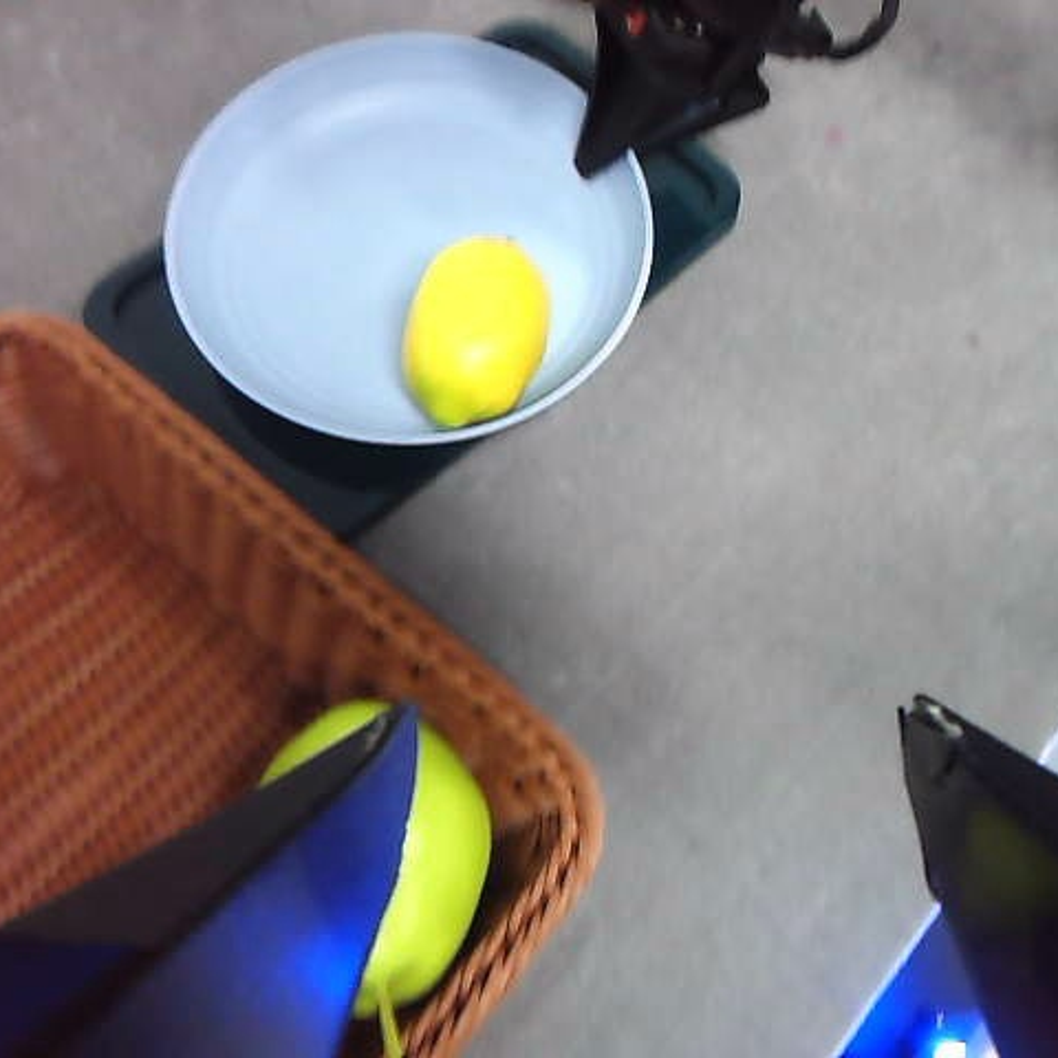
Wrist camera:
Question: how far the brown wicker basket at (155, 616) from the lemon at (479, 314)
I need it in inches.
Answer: 6.5 inches

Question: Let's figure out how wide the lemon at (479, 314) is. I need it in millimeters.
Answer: 56 millimeters

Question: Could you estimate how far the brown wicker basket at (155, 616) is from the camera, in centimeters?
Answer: 37.4 centimeters

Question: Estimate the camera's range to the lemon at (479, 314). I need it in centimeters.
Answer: 38.8 centimeters

